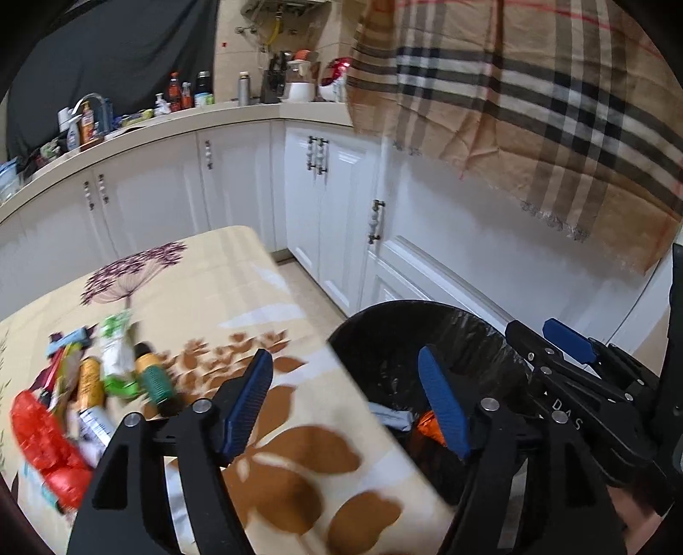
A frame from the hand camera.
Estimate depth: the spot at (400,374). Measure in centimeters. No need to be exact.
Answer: around 39 centimeters
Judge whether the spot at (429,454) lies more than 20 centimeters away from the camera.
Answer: yes
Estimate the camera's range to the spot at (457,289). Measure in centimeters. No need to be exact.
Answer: around 50 centimeters
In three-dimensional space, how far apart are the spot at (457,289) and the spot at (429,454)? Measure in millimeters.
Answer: around 329 millimeters
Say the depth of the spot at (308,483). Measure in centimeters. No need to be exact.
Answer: around 12 centimeters
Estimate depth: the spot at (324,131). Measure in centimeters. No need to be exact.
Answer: around 69 centimeters
